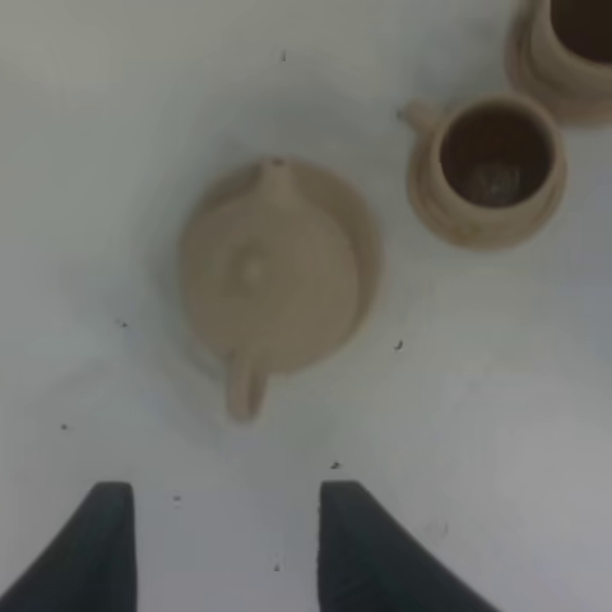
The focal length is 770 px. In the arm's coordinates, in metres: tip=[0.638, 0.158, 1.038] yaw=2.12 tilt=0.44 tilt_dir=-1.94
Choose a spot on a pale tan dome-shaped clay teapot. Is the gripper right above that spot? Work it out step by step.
Pale tan dome-shaped clay teapot: at (273, 287)
Where the gripper would land: (368, 335)
Gap right in the picture ~ -0.039 m
Gap up in the picture ~ 0.028 m
Picture right, in the arm's axes = (cos(yaw), sin(yaw)) = (cos(2.12), sin(2.12)) = (-0.522, 0.853)
Picture up, in the arm's axes = (-sin(yaw), cos(yaw)) = (-0.853, -0.522)
Move = gap right * picture right + gap up * picture up = -0.039 * (-0.522, 0.853) + 0.028 * (-0.853, -0.522) = (-0.004, -0.048) m
New position = tip + move = (0.638, 0.158) + (-0.004, -0.048) = (0.634, 0.110) m
Length of the move = sqrt((-0.004)**2 + (-0.048)**2) = 0.048 m
Lined up (within 0.02 m)? 0.048 >= 0.02, so no
